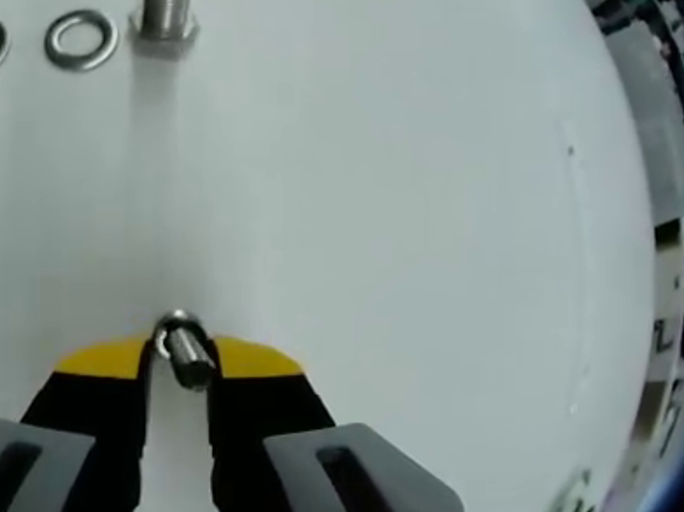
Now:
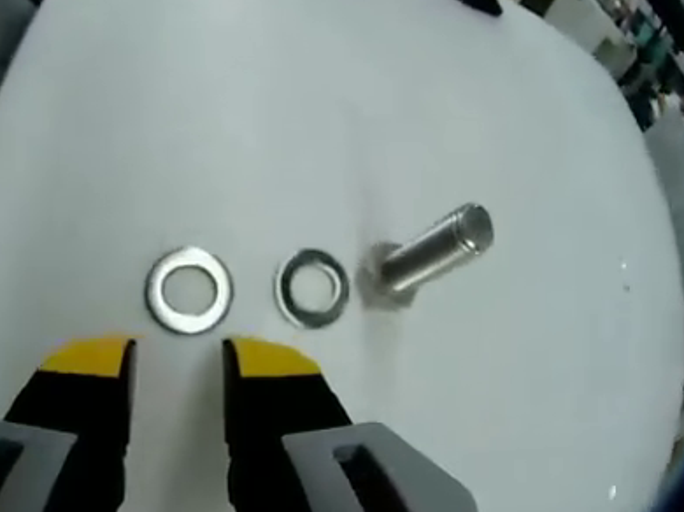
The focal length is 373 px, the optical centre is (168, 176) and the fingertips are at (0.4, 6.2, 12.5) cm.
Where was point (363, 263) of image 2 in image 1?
[136, 20]
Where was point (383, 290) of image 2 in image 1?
[149, 38]
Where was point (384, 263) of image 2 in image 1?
[140, 8]
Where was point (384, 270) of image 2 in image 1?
[145, 18]
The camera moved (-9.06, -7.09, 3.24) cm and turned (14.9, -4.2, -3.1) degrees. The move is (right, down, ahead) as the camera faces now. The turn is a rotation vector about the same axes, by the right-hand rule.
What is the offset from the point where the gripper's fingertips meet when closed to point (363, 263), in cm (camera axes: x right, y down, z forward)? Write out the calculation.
In image 1: (136, 20)
Lens distortion: too large to triangulate
Depth by eye: about 15.3 cm
Right of the camera: about 9.1 cm
Down from the camera: about 4.1 cm
Offset = (right, down, depth) - fingertips = (9.1, 4.1, 15.3) - (0.4, 6.2, 12.5) = (8.7, -2.1, 2.8) cm
Between the fingers? no
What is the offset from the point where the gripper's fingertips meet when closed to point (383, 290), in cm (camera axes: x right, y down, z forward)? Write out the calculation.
In image 1: (149, 38)
Lens distortion: too large to triangulate
Depth by eye: about 13.7 cm
Right of the camera: about 9.3 cm
Down from the camera: about 4.9 cm
Offset = (right, down, depth) - fingertips = (9.3, 4.9, 13.7) - (0.4, 6.2, 12.5) = (8.9, -1.3, 1.2) cm
Between the fingers? no
